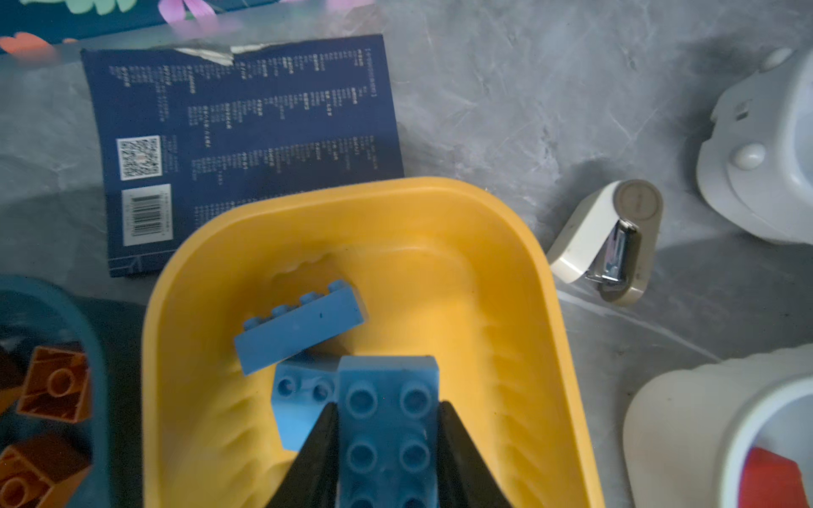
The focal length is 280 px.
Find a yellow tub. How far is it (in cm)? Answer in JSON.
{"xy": [351, 197], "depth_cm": 11.8}
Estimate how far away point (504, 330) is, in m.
0.145
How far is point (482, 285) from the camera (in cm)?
15.9
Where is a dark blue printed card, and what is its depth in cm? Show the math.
Location: (241, 123)
Edge pixels: (102, 163), (396, 125)
Span in pixels = sqrt((396 - 102)^2 + (163 - 125)^2) = 296 px
True span ≈ 18.5 cm
Distance = focal length * true span / span in pixels = 280 * 18.5 / 296 = 17.5 cm
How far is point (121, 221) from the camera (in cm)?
17.2
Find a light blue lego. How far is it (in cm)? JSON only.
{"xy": [386, 383], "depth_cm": 8.3}
